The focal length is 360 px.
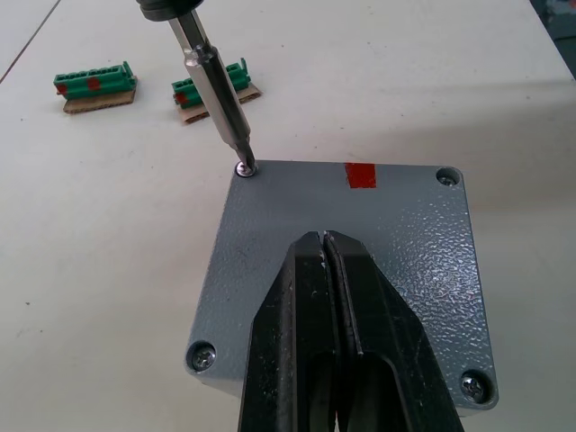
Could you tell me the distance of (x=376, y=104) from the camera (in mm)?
210

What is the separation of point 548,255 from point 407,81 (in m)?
0.128

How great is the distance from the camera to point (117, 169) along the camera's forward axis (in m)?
0.195

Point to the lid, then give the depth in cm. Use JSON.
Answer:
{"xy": [396, 243], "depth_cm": 10.2}

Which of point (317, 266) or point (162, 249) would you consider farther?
point (162, 249)

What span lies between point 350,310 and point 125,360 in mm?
111

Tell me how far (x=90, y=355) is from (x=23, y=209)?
0.096m

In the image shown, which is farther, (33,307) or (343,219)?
(33,307)

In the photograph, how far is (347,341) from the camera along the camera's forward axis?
62 mm

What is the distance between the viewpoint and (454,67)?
226 millimetres

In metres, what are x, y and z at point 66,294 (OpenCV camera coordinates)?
(-0.099, 0.035, 0.156)

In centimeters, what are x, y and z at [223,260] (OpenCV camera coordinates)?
(-1.9, 1.3, 10.1)

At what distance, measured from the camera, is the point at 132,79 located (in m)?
0.225

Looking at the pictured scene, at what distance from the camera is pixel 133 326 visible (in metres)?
0.145

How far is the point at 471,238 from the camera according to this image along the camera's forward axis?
0.103 metres

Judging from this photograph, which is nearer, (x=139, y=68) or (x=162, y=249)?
(x=162, y=249)

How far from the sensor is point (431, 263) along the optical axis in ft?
0.324

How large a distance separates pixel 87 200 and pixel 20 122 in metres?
0.093
